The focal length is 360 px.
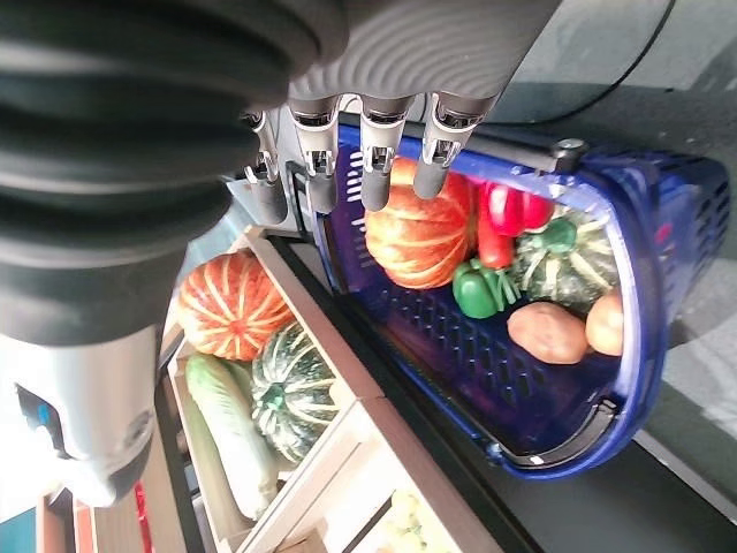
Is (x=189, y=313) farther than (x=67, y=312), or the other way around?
(x=189, y=313)

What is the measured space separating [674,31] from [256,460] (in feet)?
2.601

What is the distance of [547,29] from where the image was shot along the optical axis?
513 mm

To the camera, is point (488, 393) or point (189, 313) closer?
point (488, 393)

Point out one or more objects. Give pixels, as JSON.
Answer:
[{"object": "green squash", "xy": [287, 391]}, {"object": "orange pumpkin", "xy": [420, 232]}, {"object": "pale long vegetable", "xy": [232, 445]}, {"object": "basket", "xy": [530, 449]}]

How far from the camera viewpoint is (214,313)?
64.8 centimetres

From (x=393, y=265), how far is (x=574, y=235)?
0.222 metres

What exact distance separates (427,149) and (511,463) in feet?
1.154

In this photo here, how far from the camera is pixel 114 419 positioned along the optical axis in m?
0.075

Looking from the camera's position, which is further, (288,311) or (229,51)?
(288,311)

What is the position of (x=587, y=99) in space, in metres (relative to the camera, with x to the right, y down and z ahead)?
(0.323, -0.269, 0.504)

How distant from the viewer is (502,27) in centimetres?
7.6

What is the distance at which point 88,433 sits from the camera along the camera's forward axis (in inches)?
2.87

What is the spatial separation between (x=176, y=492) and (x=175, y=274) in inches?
29.70

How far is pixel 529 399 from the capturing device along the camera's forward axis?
1.398ft

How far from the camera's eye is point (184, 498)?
666 millimetres

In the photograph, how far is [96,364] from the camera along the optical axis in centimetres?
6.6

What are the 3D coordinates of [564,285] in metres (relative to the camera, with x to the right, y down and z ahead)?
(0.262, -0.013, 0.453)
